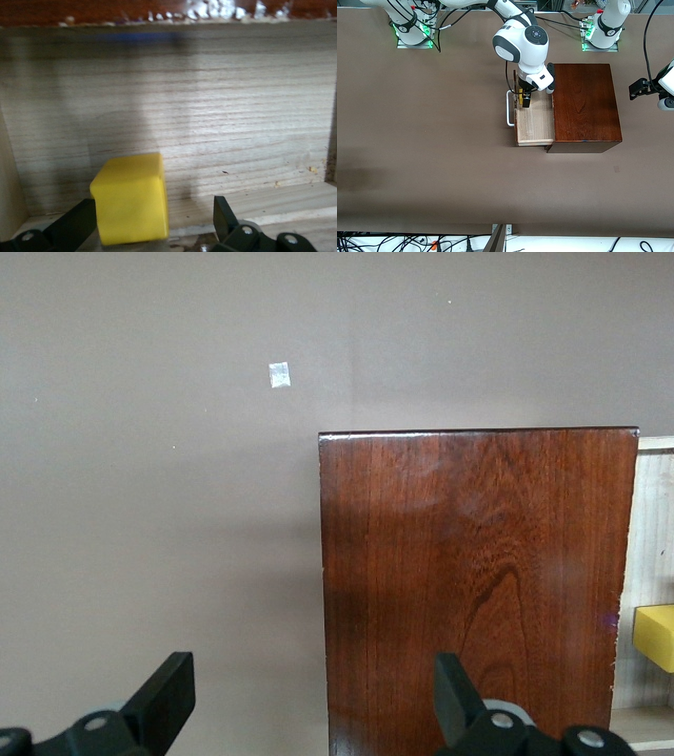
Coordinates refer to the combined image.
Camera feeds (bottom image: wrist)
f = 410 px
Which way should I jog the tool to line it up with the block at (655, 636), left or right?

Right

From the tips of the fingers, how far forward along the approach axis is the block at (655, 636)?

247 mm

